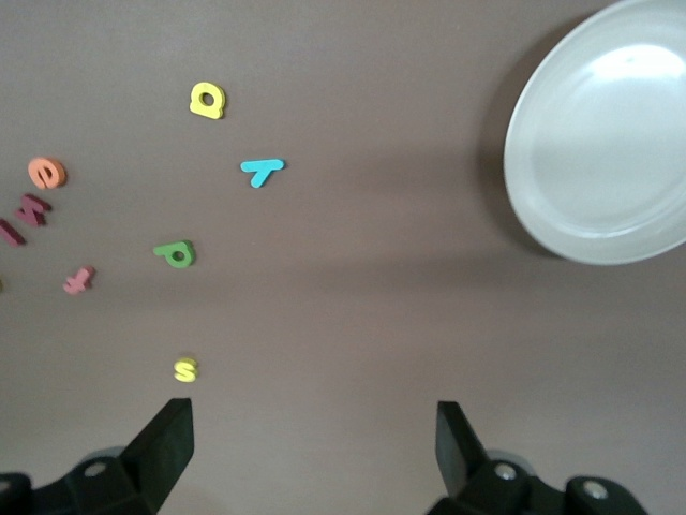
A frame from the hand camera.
Prompt: I want to know how far the beige plate @ [606, 141] is from the camera.
Response: Roughly 33.1 cm from the viewpoint.

Prompt: How far would I have to move to get from point [206, 189] to the beige plate @ [606, 141] in a straight line?
Response: ~33.4 cm

Prompt: what is distance of point [490, 61] to the camera
Response: 31.5 cm, roughly.

Prompt: Please estimate how far point [650, 176] lies from point [280, 148].
Response: 30.8 cm or so.

Prompt: Which is at less depth: point [624, 236] or point [667, 438]?
Response: It's point [624, 236].

